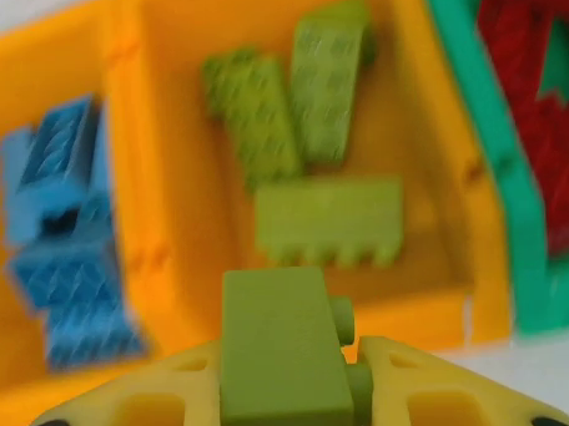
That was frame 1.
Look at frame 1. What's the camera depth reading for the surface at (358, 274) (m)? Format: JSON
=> {"answer_m": 0.234}
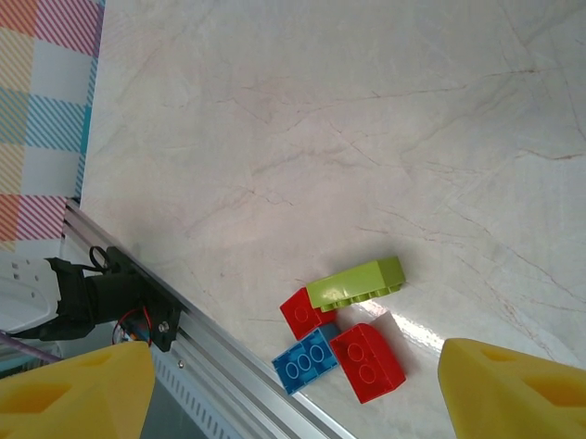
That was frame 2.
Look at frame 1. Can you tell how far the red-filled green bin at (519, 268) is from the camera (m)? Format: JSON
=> {"answer_m": 0.163}
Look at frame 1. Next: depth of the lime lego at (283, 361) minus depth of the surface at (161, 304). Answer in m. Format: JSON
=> {"answer_m": -0.102}
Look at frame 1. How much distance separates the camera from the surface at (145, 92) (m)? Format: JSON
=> {"answer_m": 0.193}
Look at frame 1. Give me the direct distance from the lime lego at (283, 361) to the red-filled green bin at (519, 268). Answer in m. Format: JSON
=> {"answer_m": 0.119}
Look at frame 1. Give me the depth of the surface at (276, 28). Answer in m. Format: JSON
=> {"answer_m": 0.240}
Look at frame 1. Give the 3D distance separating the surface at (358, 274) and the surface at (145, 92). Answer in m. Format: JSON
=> {"answer_m": 0.126}
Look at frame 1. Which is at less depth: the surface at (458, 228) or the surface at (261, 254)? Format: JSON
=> {"answer": "surface at (458, 228)"}
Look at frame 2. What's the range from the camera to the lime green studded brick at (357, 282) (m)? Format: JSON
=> {"answer_m": 0.247}
